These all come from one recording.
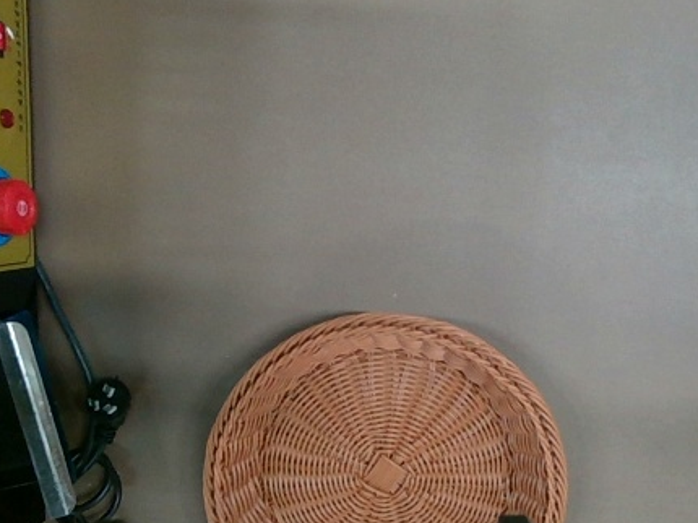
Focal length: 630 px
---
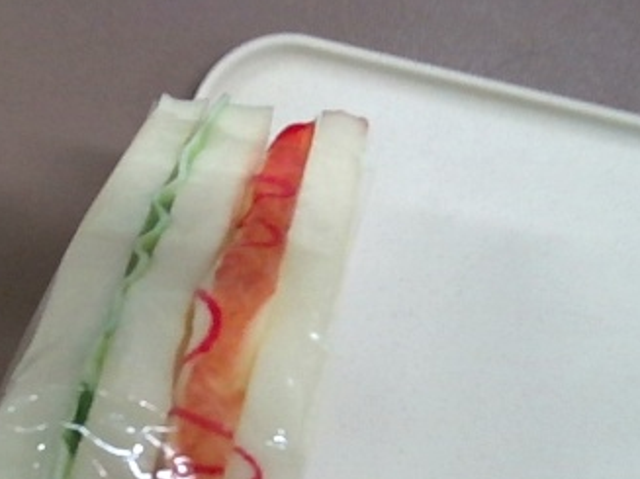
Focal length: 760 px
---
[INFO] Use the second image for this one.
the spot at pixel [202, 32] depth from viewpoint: 28 cm.
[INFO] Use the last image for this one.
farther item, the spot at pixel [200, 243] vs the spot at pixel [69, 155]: The spot at pixel [69, 155].
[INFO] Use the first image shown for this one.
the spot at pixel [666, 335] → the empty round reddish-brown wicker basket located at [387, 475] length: 27 cm.
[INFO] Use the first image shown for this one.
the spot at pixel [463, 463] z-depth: 52 cm.
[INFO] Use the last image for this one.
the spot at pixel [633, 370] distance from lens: 30 cm.
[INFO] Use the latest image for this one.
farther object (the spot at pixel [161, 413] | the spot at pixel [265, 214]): The spot at pixel [265, 214].
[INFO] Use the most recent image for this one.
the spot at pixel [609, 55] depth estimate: 29 cm.
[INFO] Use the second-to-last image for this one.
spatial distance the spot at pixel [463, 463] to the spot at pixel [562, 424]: 9 cm.
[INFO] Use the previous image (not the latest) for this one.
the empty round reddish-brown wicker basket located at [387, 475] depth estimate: 53 cm.
